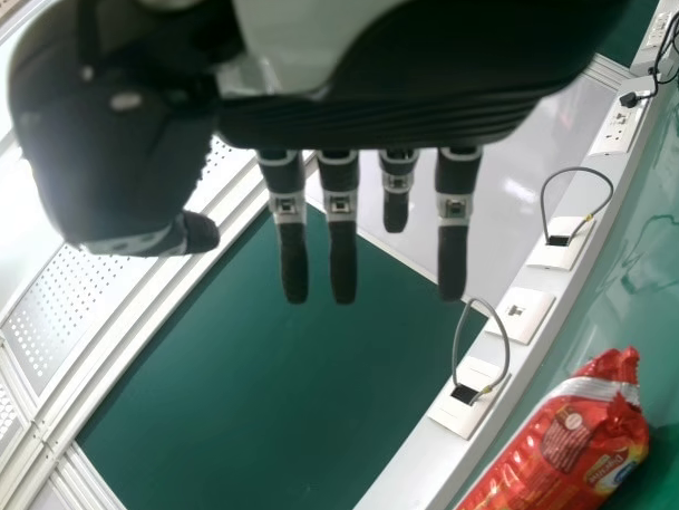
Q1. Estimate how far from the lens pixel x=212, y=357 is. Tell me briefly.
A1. 25.3 inches.

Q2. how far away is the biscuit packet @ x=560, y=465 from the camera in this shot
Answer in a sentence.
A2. The biscuit packet @ x=560, y=465 sits about 6.2 inches away.

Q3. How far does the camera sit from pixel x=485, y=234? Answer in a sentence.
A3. It's about 27.5 inches away.

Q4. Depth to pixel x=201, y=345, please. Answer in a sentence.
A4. I'd say 25.7 inches.

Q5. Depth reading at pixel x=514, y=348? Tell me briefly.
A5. Approximately 21.4 inches.

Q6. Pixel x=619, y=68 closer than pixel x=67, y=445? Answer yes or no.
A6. no

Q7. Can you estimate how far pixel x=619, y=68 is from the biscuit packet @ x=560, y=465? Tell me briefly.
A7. Roughly 39.7 inches in a straight line.

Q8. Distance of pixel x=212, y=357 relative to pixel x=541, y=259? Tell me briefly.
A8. approx 21.6 inches

